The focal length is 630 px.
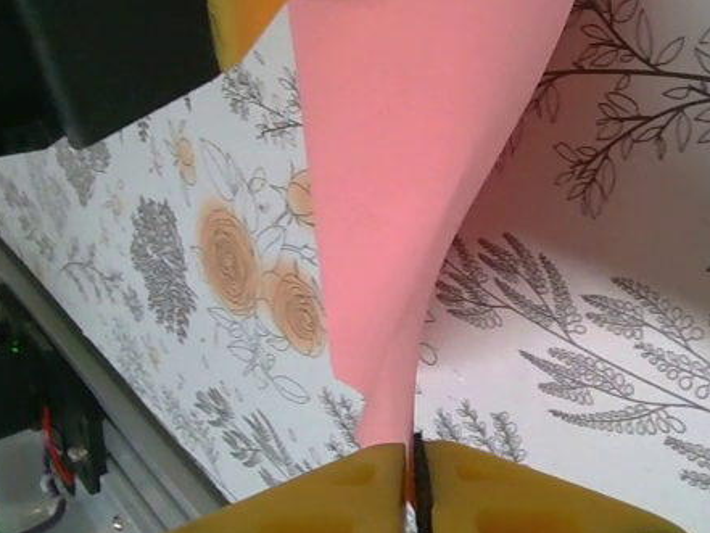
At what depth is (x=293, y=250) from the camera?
19.6 cm

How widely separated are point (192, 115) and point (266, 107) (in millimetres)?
47

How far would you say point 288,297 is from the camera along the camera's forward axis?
0.20 metres

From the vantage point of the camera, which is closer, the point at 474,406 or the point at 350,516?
the point at 350,516

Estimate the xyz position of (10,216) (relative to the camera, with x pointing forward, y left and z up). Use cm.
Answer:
(45.7, 24.1, 3.6)

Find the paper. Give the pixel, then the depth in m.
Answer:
(435,86), 0.133 m

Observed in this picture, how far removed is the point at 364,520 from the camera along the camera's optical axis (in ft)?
0.23

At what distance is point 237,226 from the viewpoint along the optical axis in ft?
0.72

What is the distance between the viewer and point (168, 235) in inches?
10.36

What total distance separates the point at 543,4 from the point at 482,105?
0.076ft

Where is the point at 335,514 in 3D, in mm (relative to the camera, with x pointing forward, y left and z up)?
(72, 2, -27)

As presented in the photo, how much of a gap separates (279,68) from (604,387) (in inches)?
4.78

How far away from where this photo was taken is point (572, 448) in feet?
0.43

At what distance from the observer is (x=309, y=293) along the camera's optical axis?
0.638 feet

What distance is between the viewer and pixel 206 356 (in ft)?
0.86

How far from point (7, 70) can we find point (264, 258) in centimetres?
9.8

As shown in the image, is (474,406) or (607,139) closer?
(607,139)

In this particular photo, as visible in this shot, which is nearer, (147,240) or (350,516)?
(350,516)
